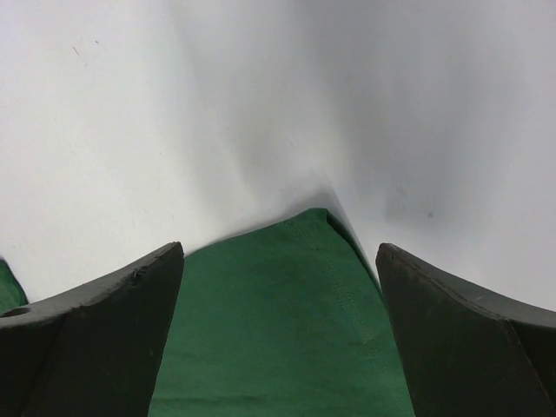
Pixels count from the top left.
Q: Find the depth of the green cloth at x=281, y=332.
A) 4.2in
B) 2.0in
C) 8.8in
A: C
